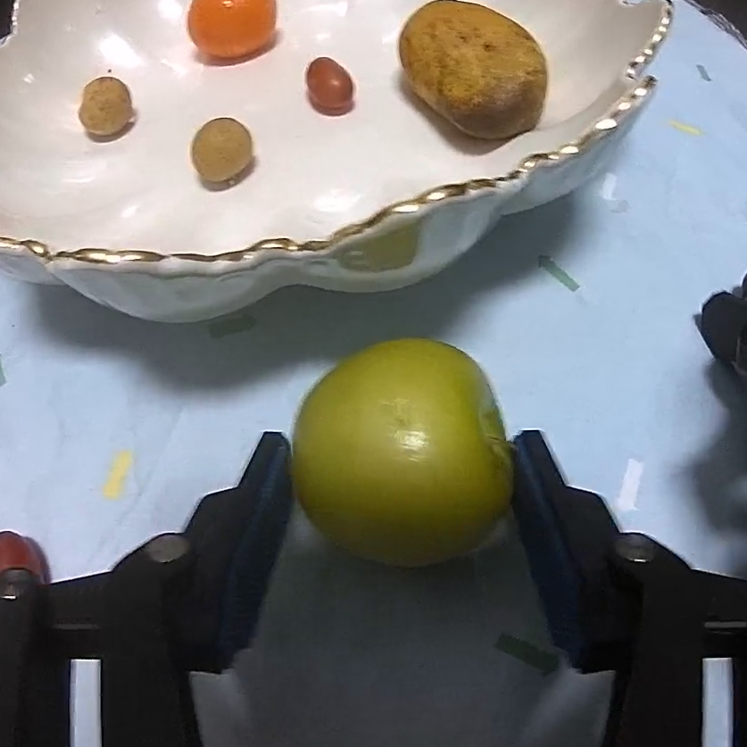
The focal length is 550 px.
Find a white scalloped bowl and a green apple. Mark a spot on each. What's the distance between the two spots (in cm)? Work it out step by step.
White scalloped bowl: pixel (76, 211), depth ~ 17.3 cm
Green apple: pixel (398, 437), depth ~ 9.3 cm
Offset in the image plane ~ 13.1 cm
Depth offset = 17.3 - 9.3 = 8.0 cm
Straight-line distance = sqrt(offset in the image plane**2 + depth offset**2) = sqrt(13.1**2 + 8.0**2) = 15.3 cm
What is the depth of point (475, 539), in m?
0.098
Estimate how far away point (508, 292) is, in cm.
16.5
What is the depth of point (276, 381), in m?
0.149
